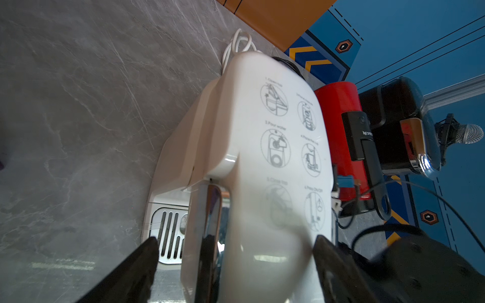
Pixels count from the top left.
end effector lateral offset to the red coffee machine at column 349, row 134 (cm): right by 17.4
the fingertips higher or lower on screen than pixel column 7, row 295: higher
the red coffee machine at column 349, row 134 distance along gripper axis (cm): 18.1
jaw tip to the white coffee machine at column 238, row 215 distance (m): 0.020
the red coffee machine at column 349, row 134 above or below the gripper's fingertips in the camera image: above
